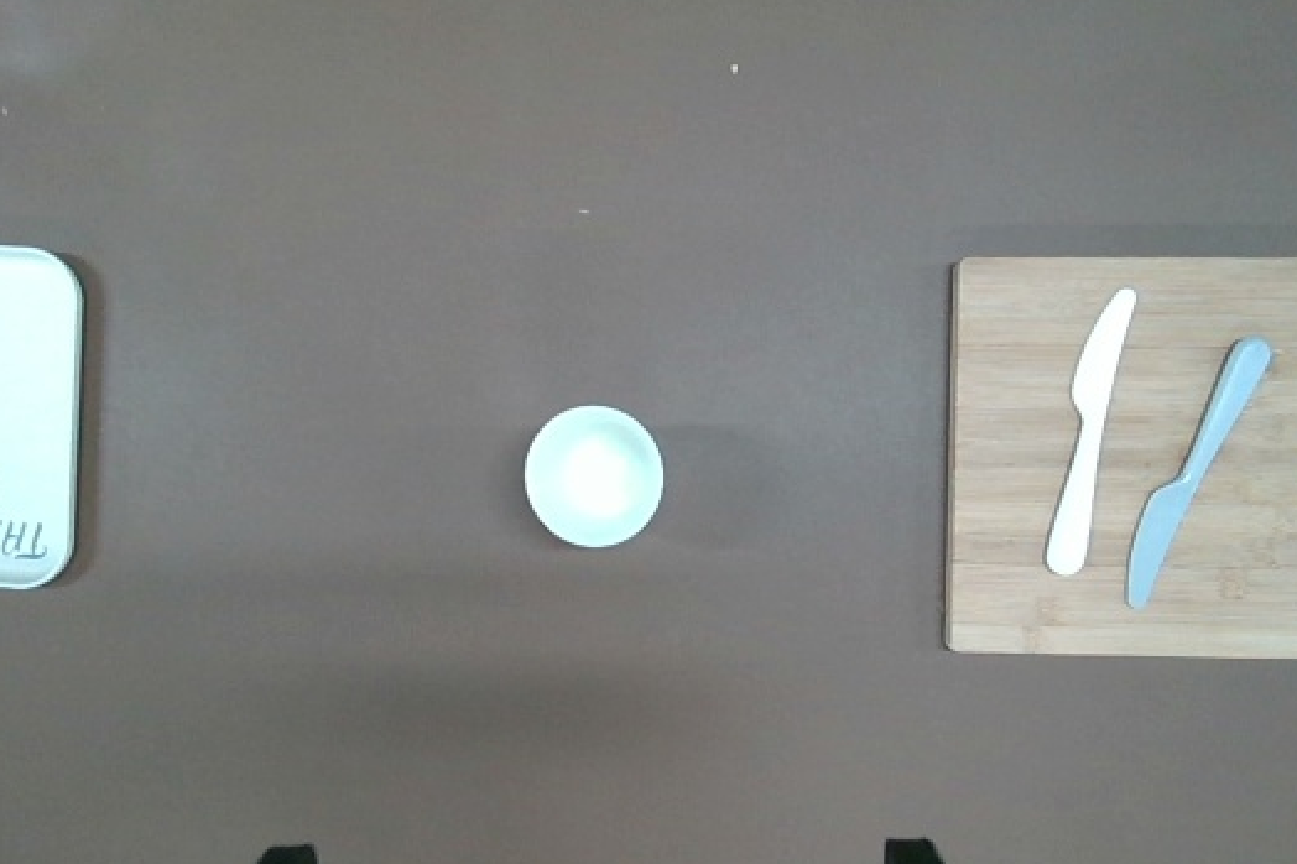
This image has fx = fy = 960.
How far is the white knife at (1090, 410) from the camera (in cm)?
57.3
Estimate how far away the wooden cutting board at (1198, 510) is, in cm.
57.5
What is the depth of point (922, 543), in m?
0.595
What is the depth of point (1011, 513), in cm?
57.7
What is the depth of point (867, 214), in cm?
58.9
